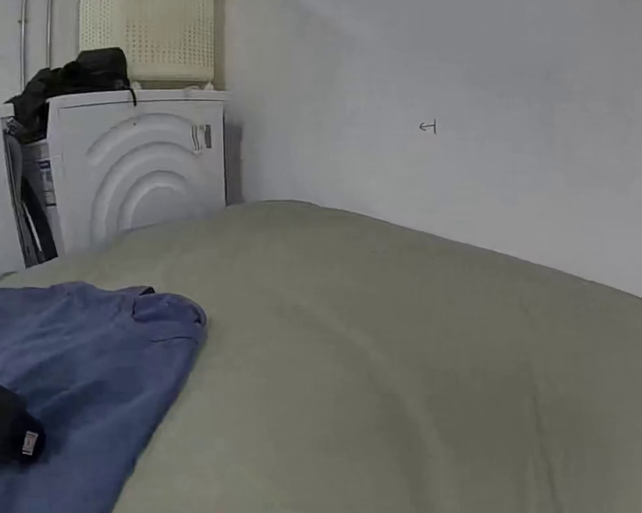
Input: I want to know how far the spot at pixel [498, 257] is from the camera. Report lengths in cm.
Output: about 80.4 cm
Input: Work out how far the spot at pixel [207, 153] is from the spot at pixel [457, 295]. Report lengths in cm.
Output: about 85.3 cm
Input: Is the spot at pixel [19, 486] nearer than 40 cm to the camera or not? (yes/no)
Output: yes
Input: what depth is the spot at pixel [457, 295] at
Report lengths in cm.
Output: about 53.5 cm
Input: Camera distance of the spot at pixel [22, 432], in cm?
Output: about 19.7 cm
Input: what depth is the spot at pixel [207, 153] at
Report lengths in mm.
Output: about 1103 mm
